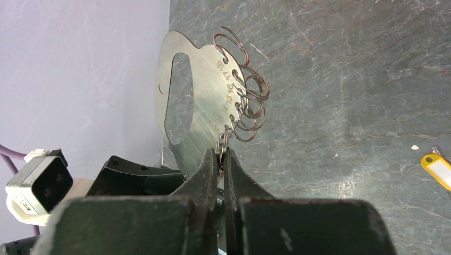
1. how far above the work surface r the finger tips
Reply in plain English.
The tips are 27.6 centimeters up.
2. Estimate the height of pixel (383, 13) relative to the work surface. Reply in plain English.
Its height is 0.0 centimeters.
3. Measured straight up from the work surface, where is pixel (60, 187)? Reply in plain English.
It's 33.7 centimeters up.
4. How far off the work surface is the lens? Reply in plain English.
The camera is at 38.0 centimeters.
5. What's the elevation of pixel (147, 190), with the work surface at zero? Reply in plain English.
Its height is 25.9 centimeters.
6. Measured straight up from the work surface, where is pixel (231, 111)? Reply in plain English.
Its height is 28.9 centimeters.
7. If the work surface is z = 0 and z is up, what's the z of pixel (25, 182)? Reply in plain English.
Its height is 36.5 centimeters.
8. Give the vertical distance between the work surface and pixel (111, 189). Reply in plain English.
Its height is 29.3 centimeters.
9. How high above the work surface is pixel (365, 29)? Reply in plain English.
It's 0.0 centimeters up.
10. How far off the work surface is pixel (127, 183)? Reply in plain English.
It's 27.7 centimeters up.
